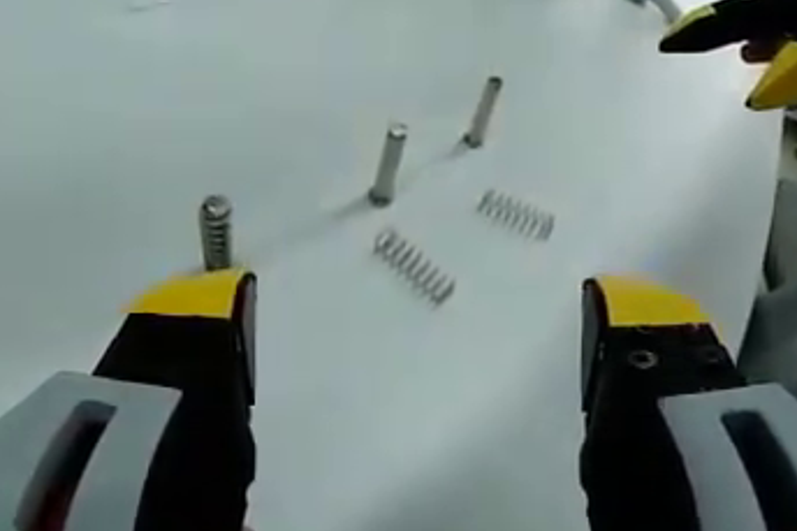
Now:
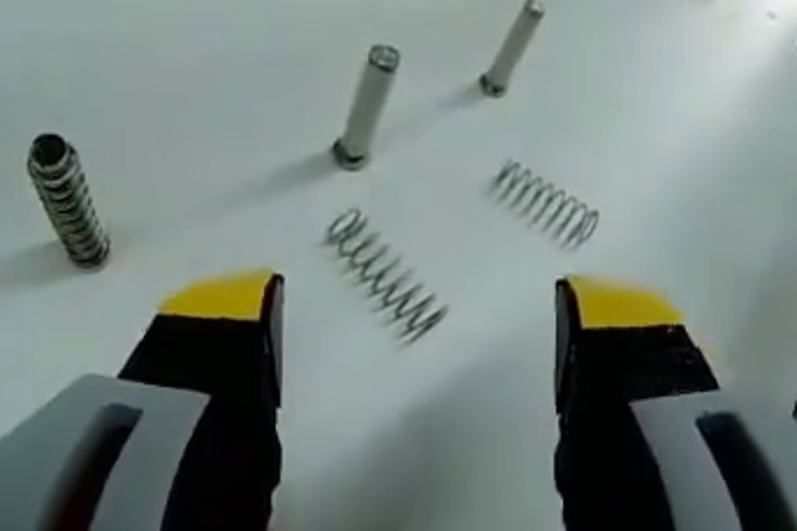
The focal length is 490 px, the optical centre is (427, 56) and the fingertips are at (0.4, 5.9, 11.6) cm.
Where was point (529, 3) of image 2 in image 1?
[491, 76]
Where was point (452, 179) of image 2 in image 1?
[451, 207]
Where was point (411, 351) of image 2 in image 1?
[436, 314]
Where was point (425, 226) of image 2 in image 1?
[436, 238]
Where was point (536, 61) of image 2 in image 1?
[506, 118]
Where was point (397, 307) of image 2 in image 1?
[424, 289]
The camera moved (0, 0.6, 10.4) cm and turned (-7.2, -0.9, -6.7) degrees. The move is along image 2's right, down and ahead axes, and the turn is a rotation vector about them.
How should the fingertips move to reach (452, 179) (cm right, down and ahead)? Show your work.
Match in image 1: (451, 207)
Lens distortion: too large to triangulate
Depth by eye ≈ 21.5 cm
Right of the camera = (x - centre x) * depth / focal length = (452 - 427) * 21.5 / 490 = 1.1 cm
Down from the camera = (y - centre y) * depth / focal length = (179 - 56) * 21.5 / 490 = 5.4 cm
From the fingertips = (right, down, depth) - fingertips = (1.1, 5.4, 21.5) - (0.4, 5.9, 11.6) = (0.7, -0.5, 9.9) cm
Would the fingertips close on that exact spot? no
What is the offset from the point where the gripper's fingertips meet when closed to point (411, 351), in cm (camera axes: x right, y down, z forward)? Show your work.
Match in image 1: (436, 314)
Lens distortion: large, but it has little effect on this depth
Corrected for the turn = (436, 314) rotated by (7.2, 0.9, 6.7) degrees = (418, 240)
Parallax in y = 240 - 351 = -111 px
Pixels from centre = 240 - 56 = 184 px
Depth = (focal length * move down - pixels from centre * move ahead) / parallax = (490 * 0.6 - 184 * 10.4) / (-111) = (294 - 1913.6) / (-111) = -1619.6 / (-111) = 14.6 cm
Right of the camera ≈ -0.5 cm
Down from the camera ≈ 10.1 cm
From the fingertips = (right, down, depth) - fingertips = (-0.5, 10.1, 14.6) - (0.4, 5.9, 11.6) = (-0.9, 4.2, 3.0) cm
Would the fingertips close on that exact spot? no
